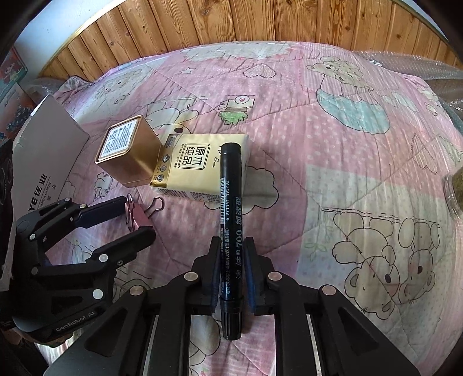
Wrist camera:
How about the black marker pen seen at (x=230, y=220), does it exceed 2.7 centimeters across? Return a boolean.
False
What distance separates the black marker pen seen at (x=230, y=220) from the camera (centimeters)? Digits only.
10.6
